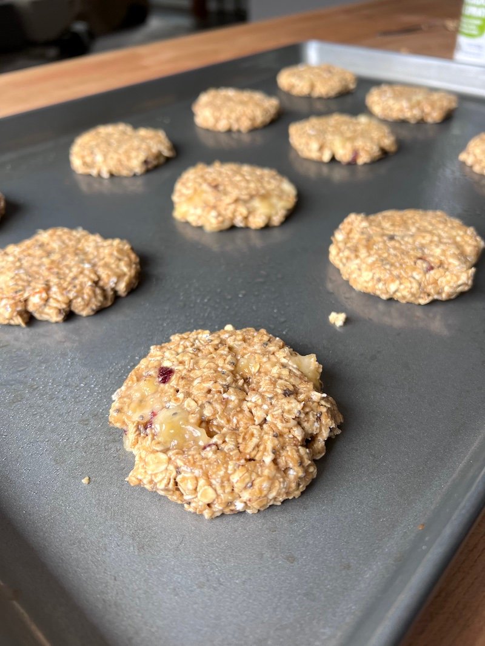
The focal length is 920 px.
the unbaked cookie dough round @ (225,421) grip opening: 70 mm
